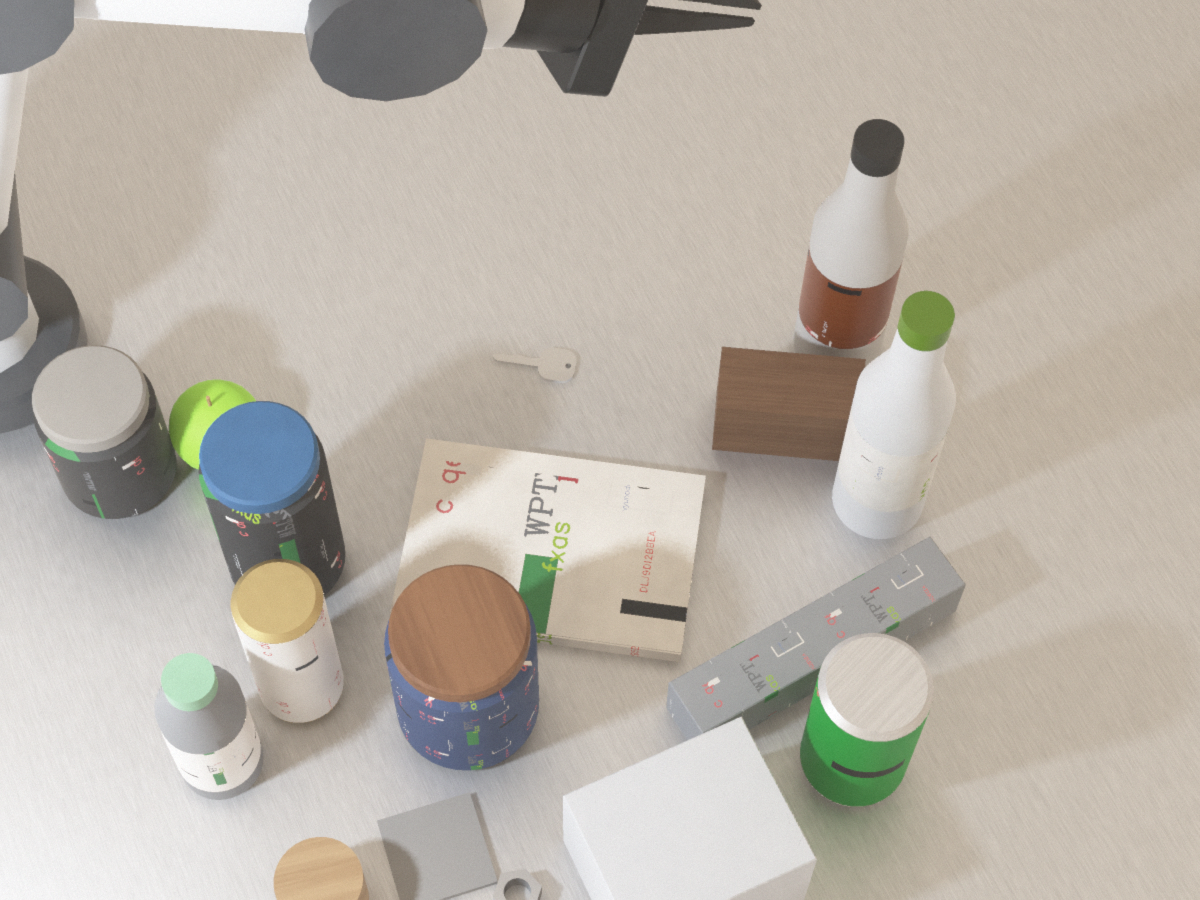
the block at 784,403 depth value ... 140 centimeters
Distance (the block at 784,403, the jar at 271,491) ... 34 centimeters
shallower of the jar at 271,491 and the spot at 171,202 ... the jar at 271,491
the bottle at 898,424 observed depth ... 129 centimeters
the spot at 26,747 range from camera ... 135 centimeters
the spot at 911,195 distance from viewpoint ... 155 centimeters
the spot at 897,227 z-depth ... 135 centimeters
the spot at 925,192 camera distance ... 155 centimeters
